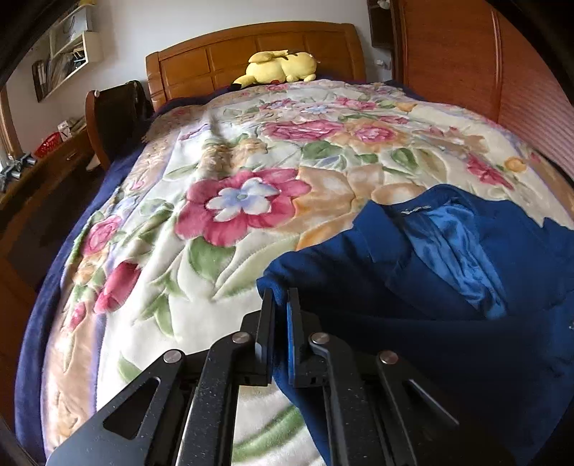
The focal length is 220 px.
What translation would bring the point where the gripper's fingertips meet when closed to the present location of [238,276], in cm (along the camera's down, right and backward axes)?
(0.1, -4.4, -9.2)

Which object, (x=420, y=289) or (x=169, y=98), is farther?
(x=169, y=98)

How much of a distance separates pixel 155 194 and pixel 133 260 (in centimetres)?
18.8

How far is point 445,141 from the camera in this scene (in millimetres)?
413

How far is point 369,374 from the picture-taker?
0.197 feet

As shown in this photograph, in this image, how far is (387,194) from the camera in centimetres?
28.5

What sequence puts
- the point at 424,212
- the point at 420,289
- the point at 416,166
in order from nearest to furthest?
the point at 420,289
the point at 424,212
the point at 416,166

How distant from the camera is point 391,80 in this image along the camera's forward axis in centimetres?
95.8

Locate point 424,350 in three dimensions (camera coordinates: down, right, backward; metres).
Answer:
(0.080, 0.105, -0.124)

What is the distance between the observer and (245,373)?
6.2 cm

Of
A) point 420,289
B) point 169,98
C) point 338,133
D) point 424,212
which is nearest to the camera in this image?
point 420,289

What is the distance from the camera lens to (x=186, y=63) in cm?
90.5

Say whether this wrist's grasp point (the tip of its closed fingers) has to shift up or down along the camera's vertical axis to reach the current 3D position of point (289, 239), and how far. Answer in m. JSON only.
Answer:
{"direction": "up", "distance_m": 0.036}

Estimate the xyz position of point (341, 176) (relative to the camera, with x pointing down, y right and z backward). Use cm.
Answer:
(-10.5, 9.5, -33.7)

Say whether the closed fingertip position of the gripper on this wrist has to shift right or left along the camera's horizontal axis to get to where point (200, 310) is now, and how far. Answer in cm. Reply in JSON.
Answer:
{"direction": "left", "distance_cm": 7.9}

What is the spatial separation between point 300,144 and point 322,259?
0.333m

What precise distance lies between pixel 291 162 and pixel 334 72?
47.50 inches

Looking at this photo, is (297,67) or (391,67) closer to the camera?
(297,67)

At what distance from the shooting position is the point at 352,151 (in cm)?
40.2

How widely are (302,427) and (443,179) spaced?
0.401m

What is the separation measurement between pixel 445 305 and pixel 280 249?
0.180m

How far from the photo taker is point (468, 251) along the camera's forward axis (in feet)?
0.579

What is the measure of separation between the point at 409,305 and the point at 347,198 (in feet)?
0.558

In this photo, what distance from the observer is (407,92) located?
83.9cm

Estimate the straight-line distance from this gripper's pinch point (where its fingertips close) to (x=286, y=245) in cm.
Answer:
11.8

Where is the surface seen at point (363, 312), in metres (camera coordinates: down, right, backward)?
(0.058, 0.067, -0.166)

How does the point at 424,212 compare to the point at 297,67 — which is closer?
the point at 424,212
